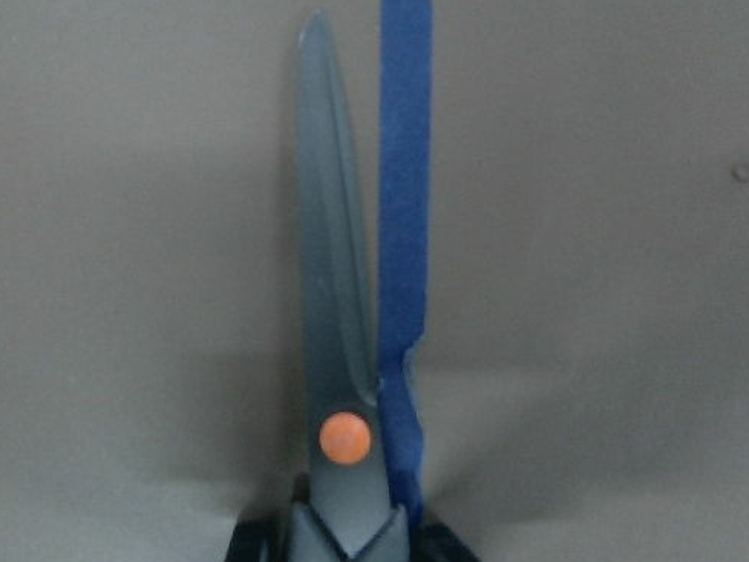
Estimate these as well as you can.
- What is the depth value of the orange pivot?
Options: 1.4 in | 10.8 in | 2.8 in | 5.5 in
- 5.5 in
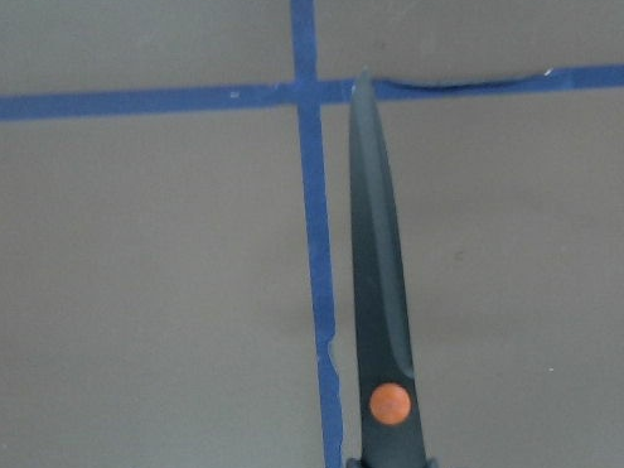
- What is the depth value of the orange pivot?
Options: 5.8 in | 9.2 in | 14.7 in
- 5.8 in
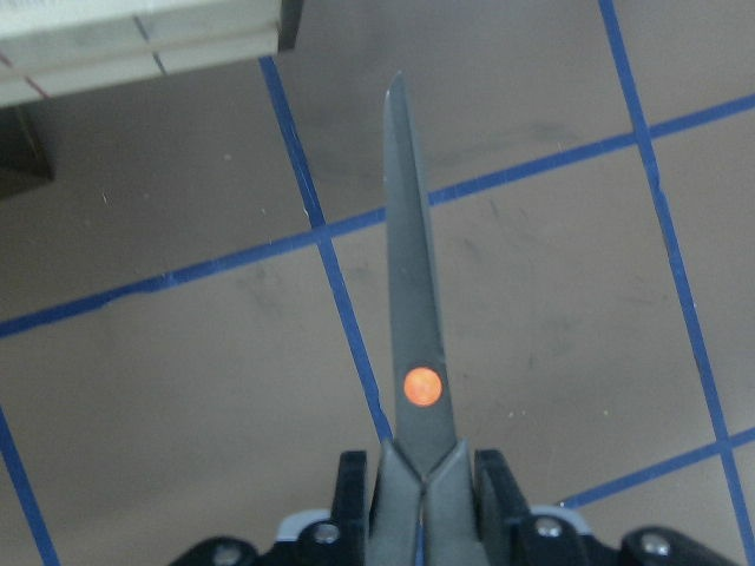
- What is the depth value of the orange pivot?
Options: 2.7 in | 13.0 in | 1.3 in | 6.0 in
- 6.0 in
